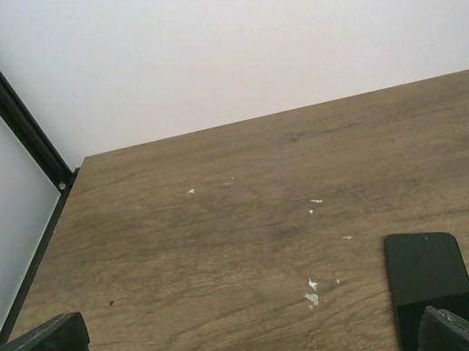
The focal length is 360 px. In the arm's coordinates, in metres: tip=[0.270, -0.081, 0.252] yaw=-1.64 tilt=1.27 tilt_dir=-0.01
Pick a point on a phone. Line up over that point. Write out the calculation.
Phone: at (425, 267)
Where the gripper would land: below the image
Gap right in the image ~ 0.130 m
Gap up in the image ~ 0.170 m
Image right, in the arm's axes = (cos(yaw), sin(yaw)) = (cos(-1.64), sin(-1.64)) = (-0.069, -0.998)
Image up, in the arm's axes = (-sin(yaw), cos(yaw)) = (0.998, -0.069)
Move = gap right * image right + gap up * image up = 0.130 * (-0.069, -0.998) + 0.170 * (0.998, -0.069) = (0.161, -0.141) m
Target = tip + move = (0.270, -0.081) + (0.161, -0.141) = (0.431, -0.222) m
Distance to move = sqrt(0.161**2 + (-0.141)**2) = 0.214 m
Lined up already (within 0.02 m)? 0.214 >= 0.02, so no
